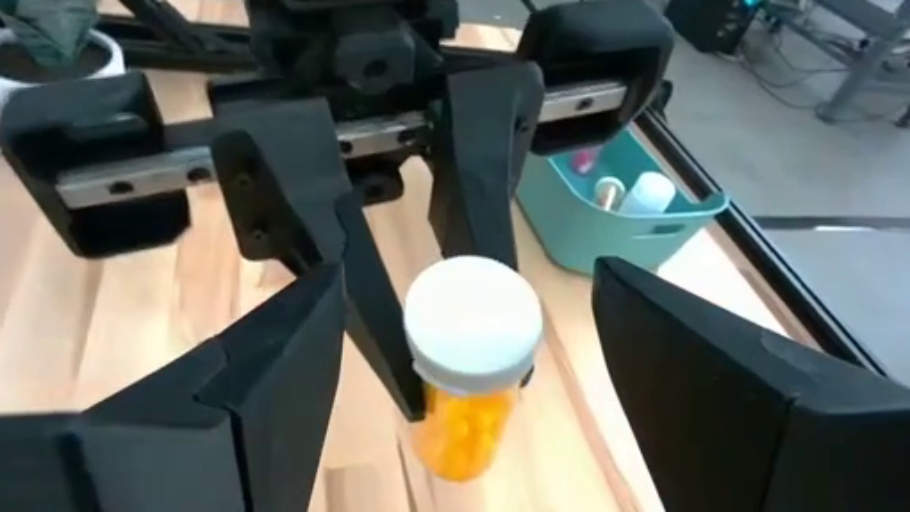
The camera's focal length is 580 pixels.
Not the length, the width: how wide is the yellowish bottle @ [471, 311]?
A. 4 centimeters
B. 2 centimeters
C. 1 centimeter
B.
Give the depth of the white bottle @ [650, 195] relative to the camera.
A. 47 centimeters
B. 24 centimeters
A.
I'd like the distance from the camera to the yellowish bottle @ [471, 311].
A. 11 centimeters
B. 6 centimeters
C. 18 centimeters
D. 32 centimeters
A.
